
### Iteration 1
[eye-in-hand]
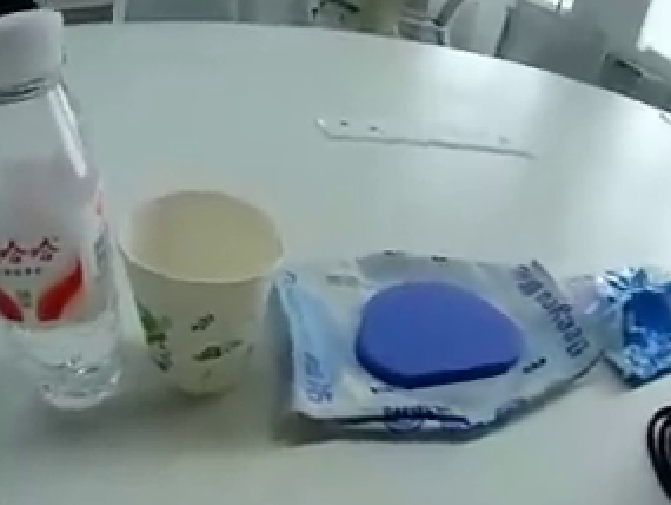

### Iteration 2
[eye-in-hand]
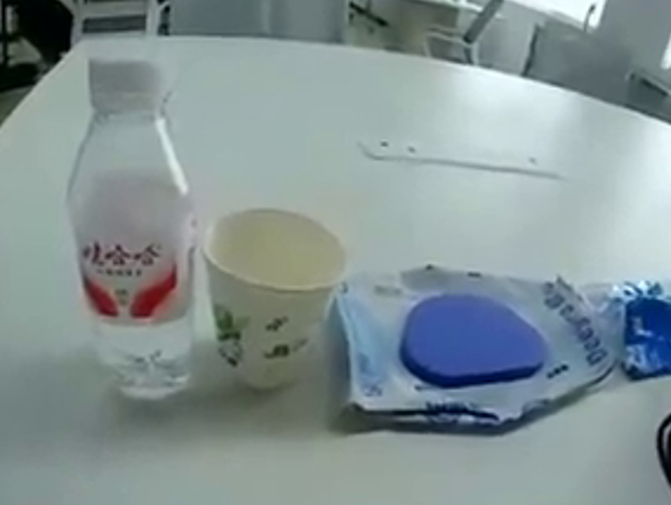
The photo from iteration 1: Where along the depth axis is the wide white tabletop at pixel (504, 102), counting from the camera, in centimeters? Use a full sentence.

Looking through the camera, the wide white tabletop at pixel (504, 102) is about 77.4 centimetres away.

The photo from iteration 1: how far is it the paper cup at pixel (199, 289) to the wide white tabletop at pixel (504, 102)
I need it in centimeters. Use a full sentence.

distance from the paper cup at pixel (199, 289) to the wide white tabletop at pixel (504, 102) is roughly 77.1 centimetres

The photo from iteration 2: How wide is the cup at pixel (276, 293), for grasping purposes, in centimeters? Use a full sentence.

A gripper closing on the cup at pixel (276, 293) needs an opening of about 5.9 centimetres.

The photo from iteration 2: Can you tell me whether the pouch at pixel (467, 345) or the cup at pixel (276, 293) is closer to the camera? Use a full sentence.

Of the pouch at pixel (467, 345) and the cup at pixel (276, 293), the lower depth value goes to the cup.

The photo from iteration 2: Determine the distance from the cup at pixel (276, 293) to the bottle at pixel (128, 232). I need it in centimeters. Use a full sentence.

Measured point to point, the cup at pixel (276, 293) and the bottle at pixel (128, 232) are 7.2 centimetres apart.

